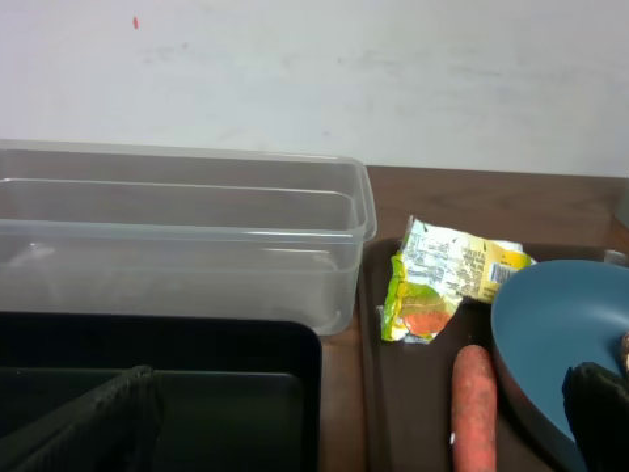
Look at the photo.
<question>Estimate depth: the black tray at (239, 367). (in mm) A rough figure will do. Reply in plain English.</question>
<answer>287 mm from the camera.</answer>
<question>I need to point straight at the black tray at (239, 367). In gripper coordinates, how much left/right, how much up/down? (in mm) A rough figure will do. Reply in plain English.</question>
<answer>Move the gripper 86 mm left and 134 mm down.</answer>
